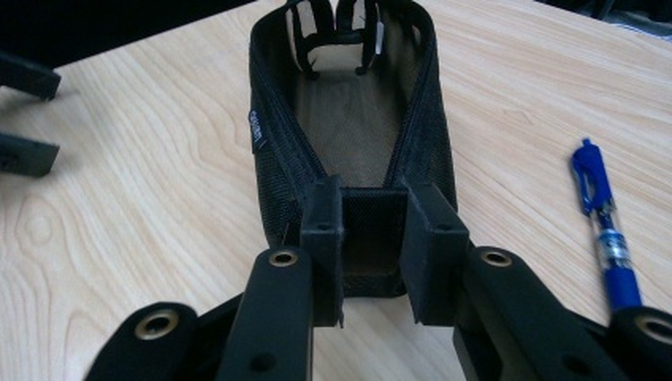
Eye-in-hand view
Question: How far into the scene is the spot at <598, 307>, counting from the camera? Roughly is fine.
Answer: It's roughly 15 cm from the lens.

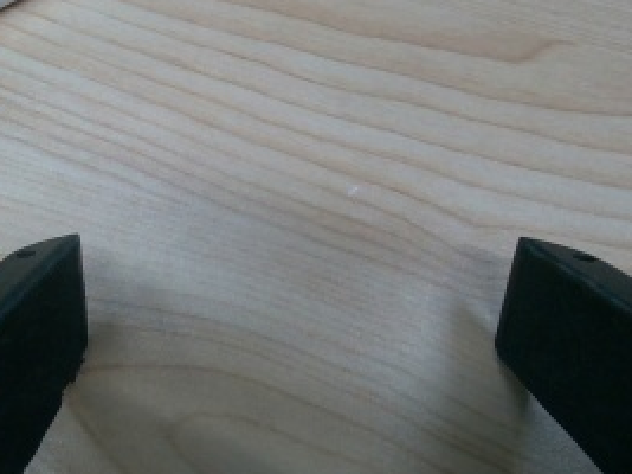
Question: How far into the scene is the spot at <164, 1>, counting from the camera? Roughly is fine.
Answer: It's roughly 14 cm from the lens.

